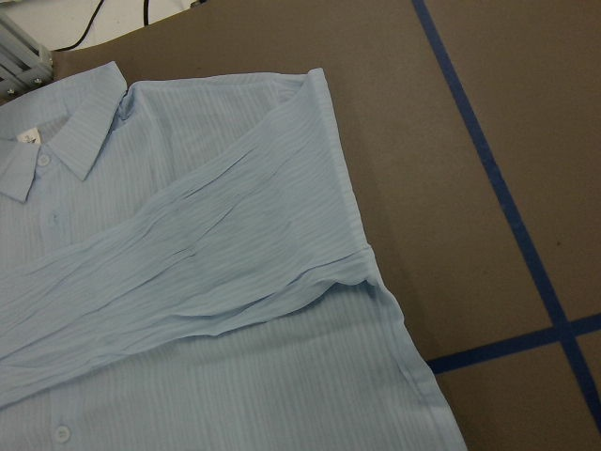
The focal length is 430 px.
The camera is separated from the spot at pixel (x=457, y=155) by 0.344m.
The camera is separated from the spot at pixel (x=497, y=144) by 0.340m.
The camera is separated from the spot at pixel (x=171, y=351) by 0.340m.
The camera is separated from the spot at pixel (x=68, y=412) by 0.345m.
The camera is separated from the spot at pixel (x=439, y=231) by 0.328m.
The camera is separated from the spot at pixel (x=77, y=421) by 0.341m.
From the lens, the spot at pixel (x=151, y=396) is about 0.334m away.
